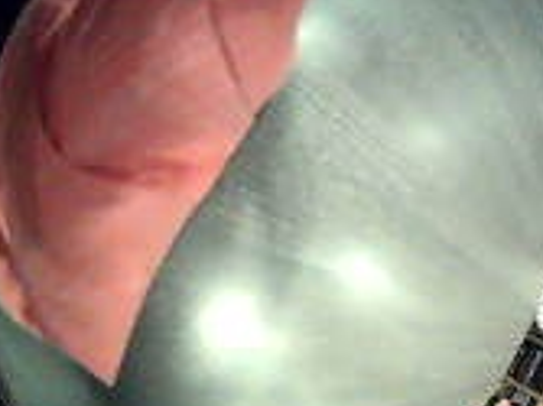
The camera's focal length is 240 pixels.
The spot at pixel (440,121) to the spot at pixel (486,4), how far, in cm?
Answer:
17.3 centimeters or so.
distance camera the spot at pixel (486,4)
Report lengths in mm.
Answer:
About 153 millimeters.
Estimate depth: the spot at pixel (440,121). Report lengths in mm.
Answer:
The camera is 165 millimeters from the spot at pixel (440,121).
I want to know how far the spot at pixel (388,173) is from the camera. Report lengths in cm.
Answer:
Its depth is about 16.4 centimeters.
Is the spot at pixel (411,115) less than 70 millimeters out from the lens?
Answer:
no
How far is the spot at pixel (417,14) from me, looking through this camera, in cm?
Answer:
About 14.7 centimeters from the camera.
